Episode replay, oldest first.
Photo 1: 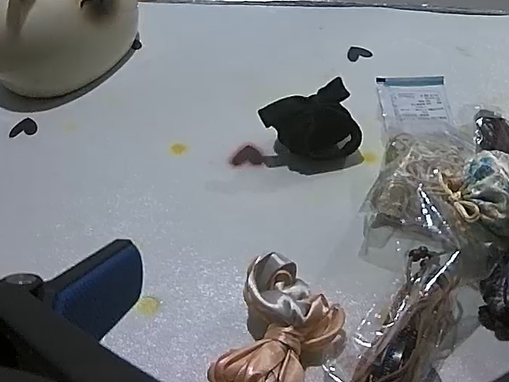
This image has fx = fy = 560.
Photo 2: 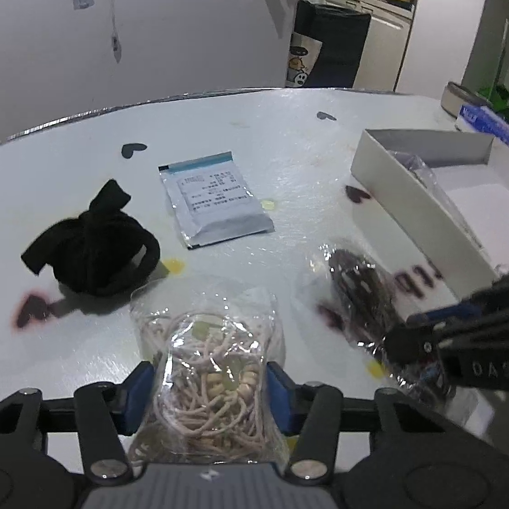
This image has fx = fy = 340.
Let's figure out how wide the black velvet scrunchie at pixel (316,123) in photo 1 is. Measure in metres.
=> The black velvet scrunchie at pixel (316,123) in photo 1: about 0.065 meters.
